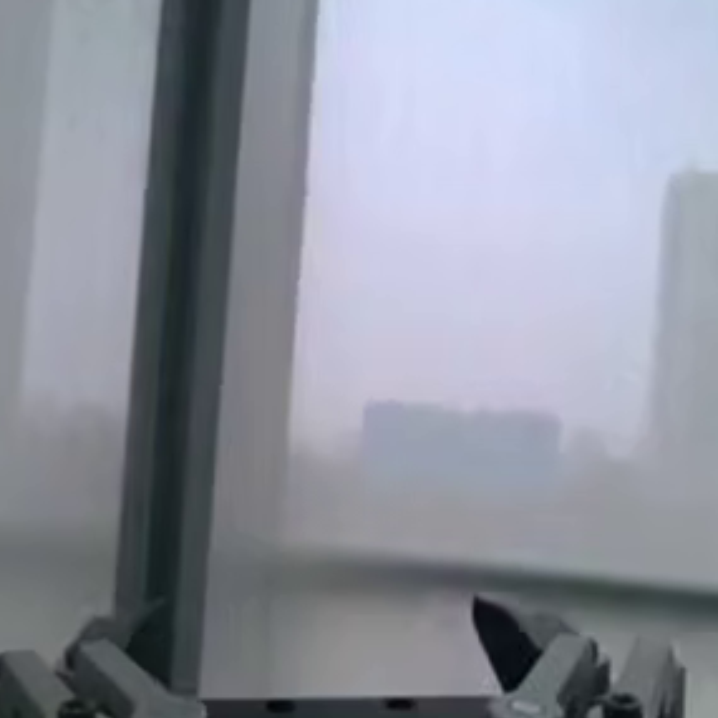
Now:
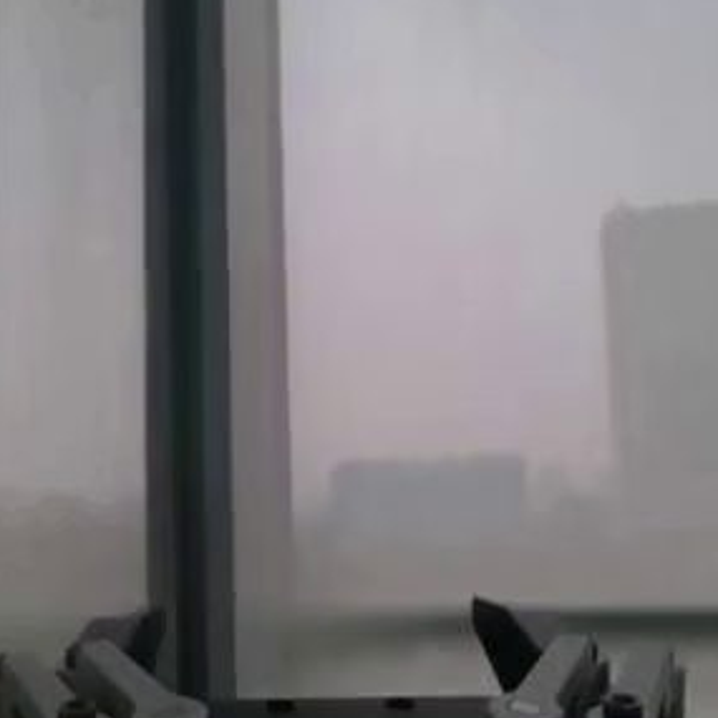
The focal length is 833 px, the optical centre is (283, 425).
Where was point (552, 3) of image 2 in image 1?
out of view
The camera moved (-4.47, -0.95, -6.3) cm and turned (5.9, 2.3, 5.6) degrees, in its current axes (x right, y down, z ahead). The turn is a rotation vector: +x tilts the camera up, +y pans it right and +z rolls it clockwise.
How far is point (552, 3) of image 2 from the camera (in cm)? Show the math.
Match in image 1: out of view, so can't triangulate
Estimated depth ≈ 87.1 cm
